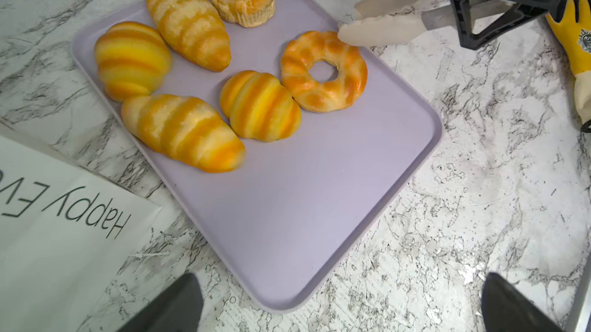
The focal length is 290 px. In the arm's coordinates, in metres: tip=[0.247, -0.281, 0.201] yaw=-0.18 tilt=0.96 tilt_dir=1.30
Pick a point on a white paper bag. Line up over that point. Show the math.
White paper bag: pixel (29, 232)
Where the gripper would land: (310, 290)
Error right in the picture ≈ -0.164 m
Error up in the picture ≈ 0.030 m
Picture right, in the arm's axes = (cos(yaw), sin(yaw)) = (cos(-0.18), sin(-0.18)) = (0.984, -0.179)
Picture up, in the arm's axes = (-sin(yaw), cos(yaw)) = (0.179, 0.984)
Move = error right * picture right + error up * picture up = -0.164 * (0.984, -0.179) + 0.030 * (0.179, 0.984) = (-0.156, 0.059) m
New position = tip + move = (0.247, -0.281) + (-0.156, 0.059) = (0.091, -0.222) m
Distance to move = sqrt((-0.156)^2 + 0.059^2) = 0.167 m
Already lined up (within 0.02 m)? 0.167 >= 0.02, so no
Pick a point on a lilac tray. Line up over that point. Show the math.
Lilac tray: pixel (281, 216)
Where the gripper would land: (310, 290)
Error right in the picture ≈ -0.029 m
Error up in the picture ≈ 0.061 m
Picture right, in the arm's axes = (cos(yaw), sin(yaw)) = (cos(-0.18), sin(-0.18)) = (0.984, -0.179)
Picture up, in the arm's axes = (-sin(yaw), cos(yaw)) = (0.179, 0.984)
Move = error right * picture right + error up * picture up = -0.029 * (0.984, -0.179) + 0.061 * (0.179, 0.984) = (-0.018, 0.065) m
New position = tip + move = (0.247, -0.281) + (-0.018, 0.065) = (0.229, -0.216) m
Distance to move = sqrt((-0.018)^2 + 0.065^2) = 0.067 m
Already lined up (within 0.02 m)? 0.067 >= 0.02, so no
